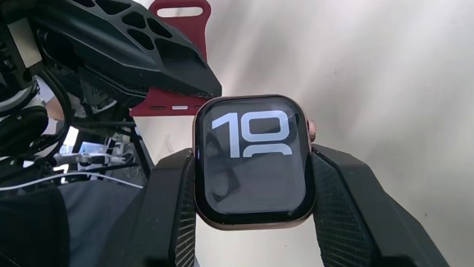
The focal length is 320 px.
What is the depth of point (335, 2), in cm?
14.5
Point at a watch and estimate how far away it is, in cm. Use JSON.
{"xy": [254, 163], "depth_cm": 9.3}
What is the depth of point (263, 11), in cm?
19.0
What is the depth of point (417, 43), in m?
0.111
